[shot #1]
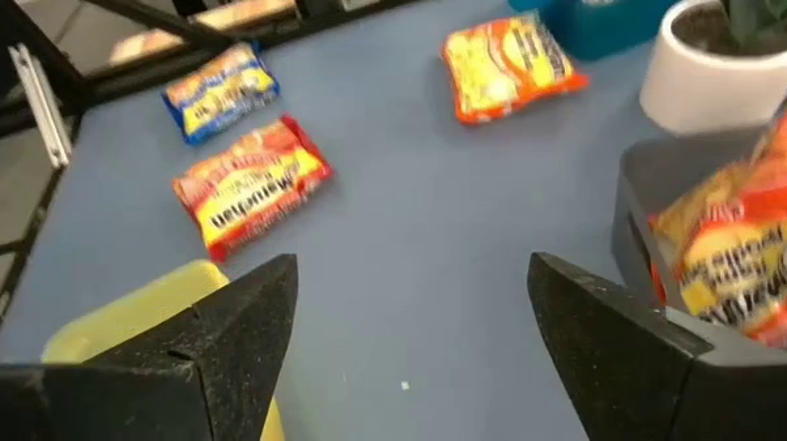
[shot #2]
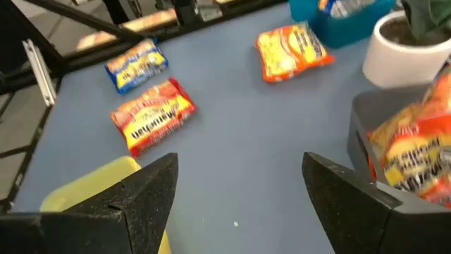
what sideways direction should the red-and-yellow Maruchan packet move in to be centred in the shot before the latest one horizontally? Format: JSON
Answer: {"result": "right"}
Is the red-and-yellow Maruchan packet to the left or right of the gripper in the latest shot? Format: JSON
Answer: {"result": "left"}
